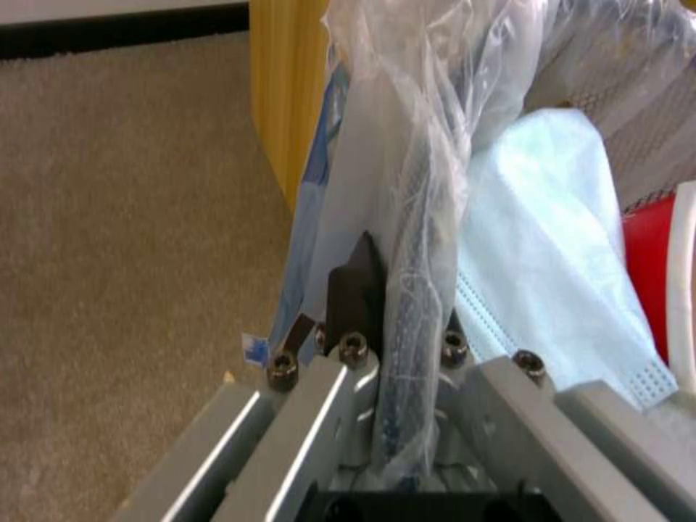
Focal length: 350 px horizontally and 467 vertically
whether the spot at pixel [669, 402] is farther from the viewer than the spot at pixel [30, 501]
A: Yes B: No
B
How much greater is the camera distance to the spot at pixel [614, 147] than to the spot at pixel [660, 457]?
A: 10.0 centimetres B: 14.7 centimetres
A
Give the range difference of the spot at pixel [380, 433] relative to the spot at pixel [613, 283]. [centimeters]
-3.1 centimetres
